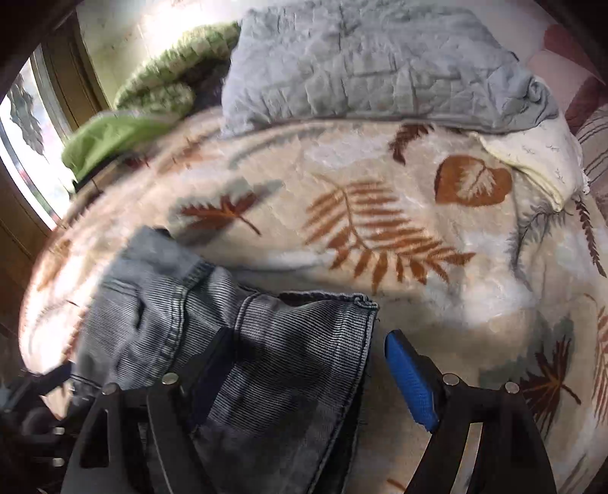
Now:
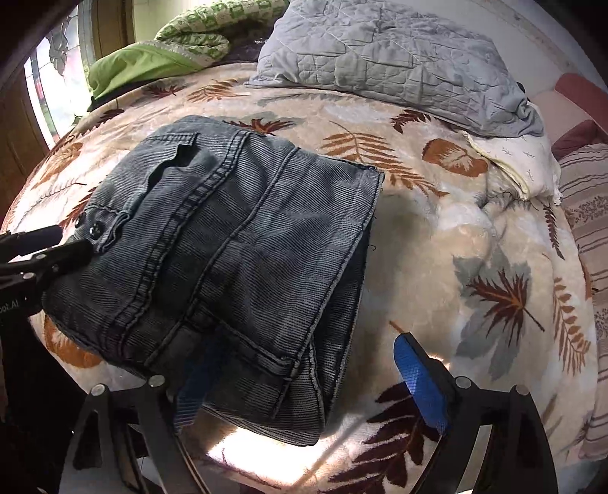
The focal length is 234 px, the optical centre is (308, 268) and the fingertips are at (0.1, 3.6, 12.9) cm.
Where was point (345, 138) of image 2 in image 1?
[334, 200]
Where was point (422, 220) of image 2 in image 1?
[441, 329]
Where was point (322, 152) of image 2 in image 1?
[305, 238]
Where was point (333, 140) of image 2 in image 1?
[318, 208]
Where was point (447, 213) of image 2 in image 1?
[475, 298]
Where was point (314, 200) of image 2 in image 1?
[282, 376]
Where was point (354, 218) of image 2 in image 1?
[333, 398]
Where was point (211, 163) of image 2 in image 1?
[156, 339]
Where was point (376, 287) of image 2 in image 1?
[377, 444]
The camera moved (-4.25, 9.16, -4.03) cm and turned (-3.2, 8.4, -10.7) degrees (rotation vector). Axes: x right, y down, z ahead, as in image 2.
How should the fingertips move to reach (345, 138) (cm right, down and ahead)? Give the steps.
In image 1: (334, 200)
Lens distortion: too large to triangulate
Estimated depth: about 27.2 cm
Right of the camera: about 5.0 cm
Down from the camera: about -17.1 cm
Offset = (right, down, depth) - fingertips = (5.0, -17.1, 27.2) - (0.1, 3.6, 12.9) = (4.9, -20.7, 14.3) cm
Between the fingers? no
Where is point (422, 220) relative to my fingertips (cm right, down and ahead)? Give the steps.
In image 1: (441, 329)
Lens distortion: too large to triangulate
Estimated depth: about 19.4 cm
Right of the camera: about 10.5 cm
Down from the camera: about -4.4 cm
Offset = (right, down, depth) - fingertips = (10.5, -4.4, 19.4) - (0.1, 3.6, 12.9) = (10.4, -8.0, 6.5) cm
Between the fingers? no
